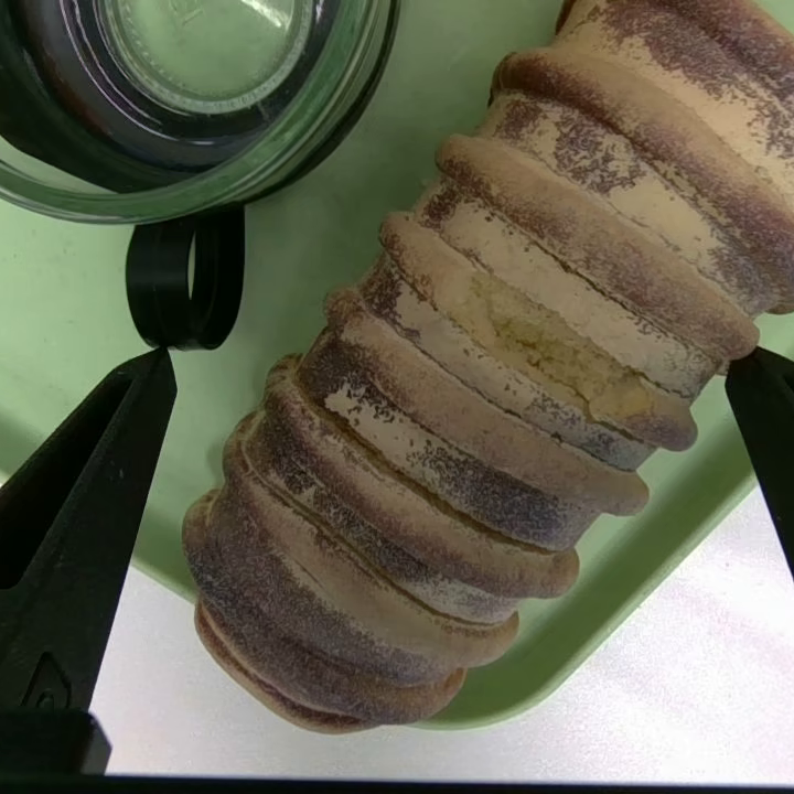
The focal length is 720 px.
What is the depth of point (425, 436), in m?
0.116
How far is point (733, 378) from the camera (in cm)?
12.2
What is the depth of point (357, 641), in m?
0.130
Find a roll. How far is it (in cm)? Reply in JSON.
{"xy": [513, 364], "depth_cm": 11.2}
